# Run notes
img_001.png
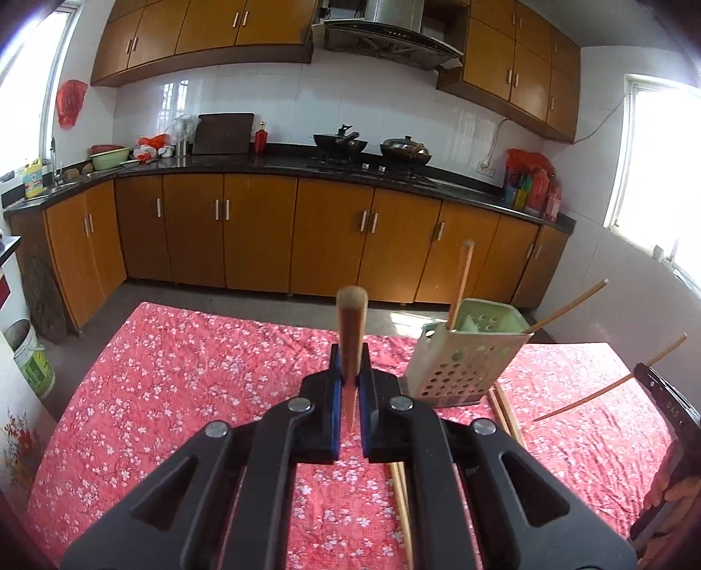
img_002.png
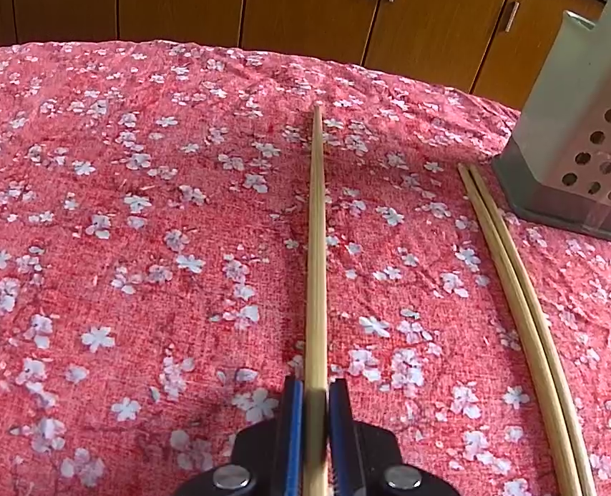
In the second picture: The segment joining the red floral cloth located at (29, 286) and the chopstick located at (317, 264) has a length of 11 centimetres.
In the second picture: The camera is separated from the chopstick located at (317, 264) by 16 centimetres.
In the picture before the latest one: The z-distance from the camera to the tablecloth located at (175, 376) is 29 centimetres.
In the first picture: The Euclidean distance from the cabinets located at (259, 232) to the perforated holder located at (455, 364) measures 124 centimetres.
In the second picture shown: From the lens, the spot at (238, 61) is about 28 centimetres away.
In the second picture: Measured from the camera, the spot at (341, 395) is 10 centimetres away.
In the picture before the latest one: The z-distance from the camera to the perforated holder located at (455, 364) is 29 centimetres.
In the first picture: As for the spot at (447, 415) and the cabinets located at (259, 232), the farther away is the cabinets located at (259, 232).
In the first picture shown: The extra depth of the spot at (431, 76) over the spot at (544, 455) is 115 centimetres.
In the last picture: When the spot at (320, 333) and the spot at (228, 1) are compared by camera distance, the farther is the spot at (228, 1).
